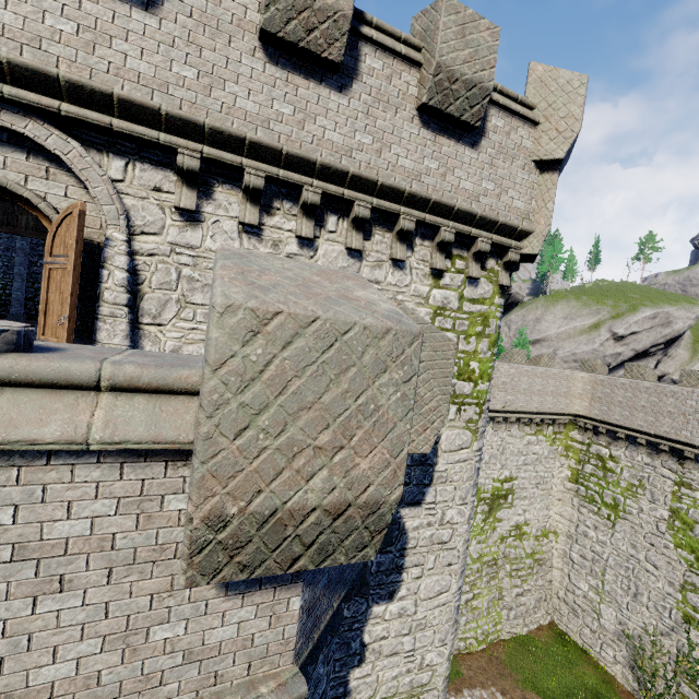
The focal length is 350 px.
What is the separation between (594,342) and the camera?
2056 inches

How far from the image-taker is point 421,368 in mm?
5293

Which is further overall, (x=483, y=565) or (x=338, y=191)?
(x=483, y=565)

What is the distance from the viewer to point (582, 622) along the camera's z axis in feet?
67.6

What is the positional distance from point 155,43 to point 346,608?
10.7 meters

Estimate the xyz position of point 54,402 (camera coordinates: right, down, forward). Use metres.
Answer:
(-1.81, 0.32, 2.14)

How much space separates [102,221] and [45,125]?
1366 millimetres

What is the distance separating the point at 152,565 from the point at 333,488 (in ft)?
4.79

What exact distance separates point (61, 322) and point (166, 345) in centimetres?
138

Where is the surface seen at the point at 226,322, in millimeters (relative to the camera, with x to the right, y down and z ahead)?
(-663, -144, 1885)

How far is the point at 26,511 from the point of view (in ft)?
7.02

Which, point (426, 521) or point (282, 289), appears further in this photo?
point (426, 521)

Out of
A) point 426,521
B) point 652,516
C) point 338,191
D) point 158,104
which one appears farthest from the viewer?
point 652,516

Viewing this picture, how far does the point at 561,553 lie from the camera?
22078 mm

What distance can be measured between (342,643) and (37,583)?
7556mm

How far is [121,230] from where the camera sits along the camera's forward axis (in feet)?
17.5

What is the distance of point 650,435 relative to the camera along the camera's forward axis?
1814cm

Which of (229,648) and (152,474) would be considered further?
(229,648)

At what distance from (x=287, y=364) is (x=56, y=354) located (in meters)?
1.58

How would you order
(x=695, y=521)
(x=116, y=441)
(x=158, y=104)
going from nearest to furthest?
(x=116, y=441) → (x=158, y=104) → (x=695, y=521)

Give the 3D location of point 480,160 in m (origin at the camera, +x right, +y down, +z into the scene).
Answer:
(2.78, -4.04, 7.45)

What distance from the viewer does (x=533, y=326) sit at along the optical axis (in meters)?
59.1

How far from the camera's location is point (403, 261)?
7234 millimetres
